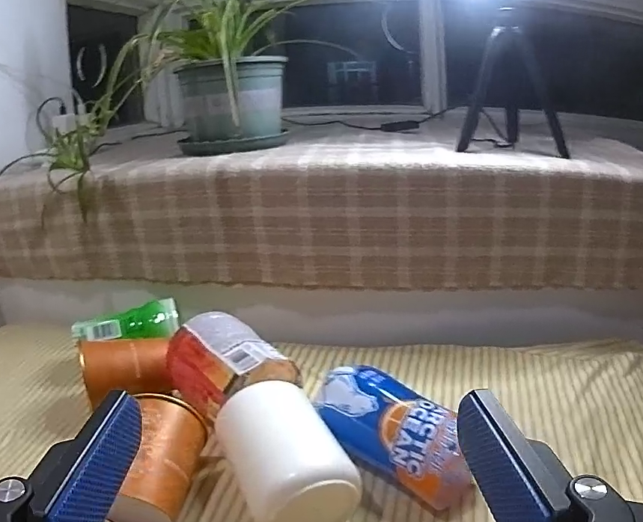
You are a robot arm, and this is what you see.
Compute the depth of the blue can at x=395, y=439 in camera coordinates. The blue can at x=395, y=439 lies at roughly 283 mm from the camera.
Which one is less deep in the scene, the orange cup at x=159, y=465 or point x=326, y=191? Between the orange cup at x=159, y=465 and point x=326, y=191, the one that comes first in depth is the orange cup at x=159, y=465.
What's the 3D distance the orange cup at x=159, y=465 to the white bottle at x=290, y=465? The white bottle at x=290, y=465 lies at a distance from the orange cup at x=159, y=465 of about 90 mm.
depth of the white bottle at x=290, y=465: Seen from the camera, the white bottle at x=290, y=465 lies at a depth of 244 mm.
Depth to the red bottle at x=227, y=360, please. The camera's distance to the red bottle at x=227, y=360 comes out to 336 mm.
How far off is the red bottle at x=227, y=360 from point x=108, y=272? The real-world distance between point x=108, y=272 and the red bottle at x=227, y=360 is approximately 275 mm.
